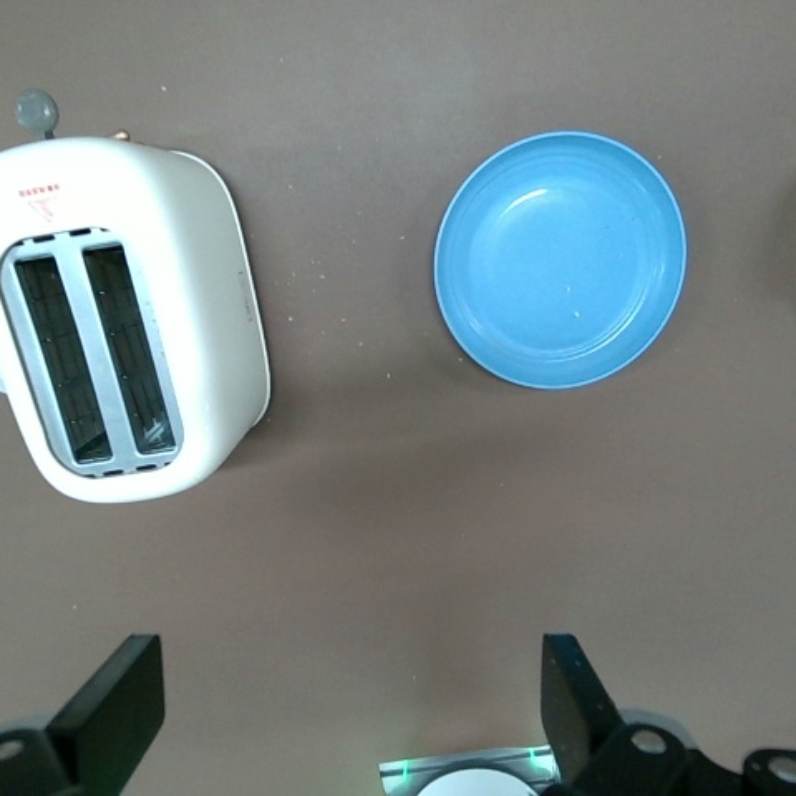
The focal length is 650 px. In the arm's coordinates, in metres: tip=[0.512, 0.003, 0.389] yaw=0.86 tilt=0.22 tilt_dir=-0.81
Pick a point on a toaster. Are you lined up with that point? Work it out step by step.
Toaster: at (108, 315)
Where the gripper would land: (392, 335)
Error right in the image ≈ -0.172 m
Error up in the image ≈ 0.045 m
Image right, in the arm's axes = (cos(yaw), sin(yaw)) = (cos(0.86), sin(0.86)) = (0.652, 0.758)
Image up, in the arm's axes = (-sin(yaw), cos(yaw)) = (-0.758, 0.652)
Move = error right · image right + error up · image up = -0.172 · (0.652, 0.758) + 0.045 · (-0.758, 0.652) = (-0.146, -0.101) m
Goal = tip + move = (0.512, 0.003) + (-0.146, -0.101) = (0.366, -0.098) m
Distance to move = √((-0.146)² + (-0.101)²) = 0.178 m
Lined up (within 0.02 m)? 0.178 ≥ 0.02, so no
